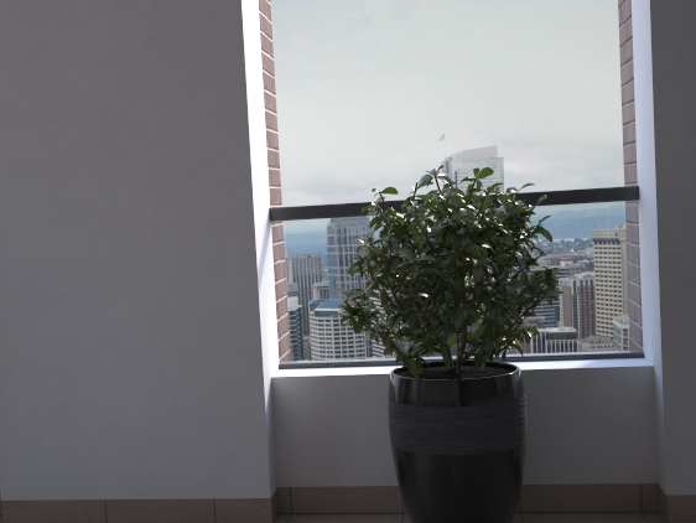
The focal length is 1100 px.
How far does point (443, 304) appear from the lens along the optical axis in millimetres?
3588

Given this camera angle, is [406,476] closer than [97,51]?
Yes

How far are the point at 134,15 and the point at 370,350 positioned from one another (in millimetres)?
1467

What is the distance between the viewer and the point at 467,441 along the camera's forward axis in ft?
11.1

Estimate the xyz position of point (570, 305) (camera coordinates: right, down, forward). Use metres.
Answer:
(0.78, 0.16, 4.00)

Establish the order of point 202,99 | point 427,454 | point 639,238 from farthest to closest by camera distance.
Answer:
point 639,238, point 202,99, point 427,454

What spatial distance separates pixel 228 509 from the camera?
12.5 ft

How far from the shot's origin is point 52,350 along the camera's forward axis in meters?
3.83

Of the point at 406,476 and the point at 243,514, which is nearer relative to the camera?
the point at 406,476

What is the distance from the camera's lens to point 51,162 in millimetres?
3789

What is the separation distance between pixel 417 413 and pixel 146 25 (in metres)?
1.59

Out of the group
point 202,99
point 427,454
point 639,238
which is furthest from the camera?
point 639,238

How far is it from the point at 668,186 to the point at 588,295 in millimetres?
548

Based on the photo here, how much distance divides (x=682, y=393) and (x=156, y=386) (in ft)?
5.73

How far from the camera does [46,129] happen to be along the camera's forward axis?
3.78m

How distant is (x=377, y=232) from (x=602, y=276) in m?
0.81

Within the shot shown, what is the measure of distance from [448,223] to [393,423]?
28.0 inches

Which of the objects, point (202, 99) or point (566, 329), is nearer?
point (202, 99)

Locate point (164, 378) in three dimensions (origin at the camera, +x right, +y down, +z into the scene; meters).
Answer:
(-0.64, 0.41, 3.80)

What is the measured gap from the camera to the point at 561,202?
3.96 meters

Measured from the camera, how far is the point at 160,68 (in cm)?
374

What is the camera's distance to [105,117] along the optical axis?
3762mm

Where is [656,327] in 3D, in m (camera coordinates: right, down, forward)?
(1.00, 0.22, 3.70)
